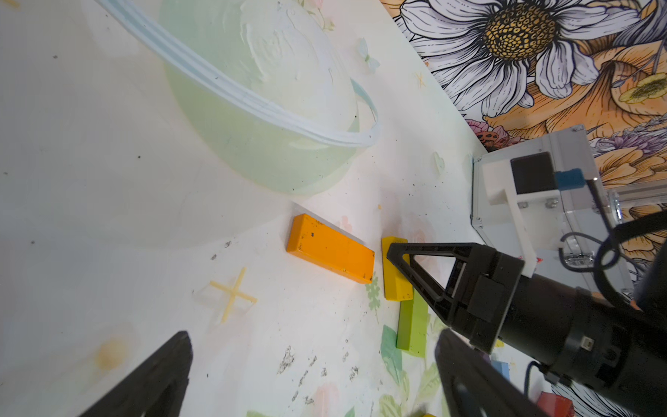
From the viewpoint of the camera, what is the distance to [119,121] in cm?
13.0

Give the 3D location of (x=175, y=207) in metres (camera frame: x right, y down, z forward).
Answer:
(-0.093, 0.000, 0.142)

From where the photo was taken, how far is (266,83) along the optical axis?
206 millimetres

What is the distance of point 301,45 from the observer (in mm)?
244

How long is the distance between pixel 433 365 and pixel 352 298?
15.1 cm

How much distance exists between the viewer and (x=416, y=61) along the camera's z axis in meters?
0.437

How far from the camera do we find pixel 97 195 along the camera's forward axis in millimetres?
118

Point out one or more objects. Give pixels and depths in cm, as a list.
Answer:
- translucent green bowl [238,92]: 18.5 cm
- green block [411,324]: 25.8 cm

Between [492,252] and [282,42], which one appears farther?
[282,42]

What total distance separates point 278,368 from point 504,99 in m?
0.581

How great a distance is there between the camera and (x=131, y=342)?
0.386 ft

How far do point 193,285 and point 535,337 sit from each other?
23.6 centimetres

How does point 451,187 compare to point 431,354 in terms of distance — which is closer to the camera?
point 431,354

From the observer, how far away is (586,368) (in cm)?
17.8

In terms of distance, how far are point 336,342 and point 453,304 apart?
99 millimetres

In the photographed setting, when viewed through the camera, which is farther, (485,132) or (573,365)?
(485,132)

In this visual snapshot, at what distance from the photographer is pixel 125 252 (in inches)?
4.81

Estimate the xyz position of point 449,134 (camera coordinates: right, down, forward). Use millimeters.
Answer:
(212, -128, 474)
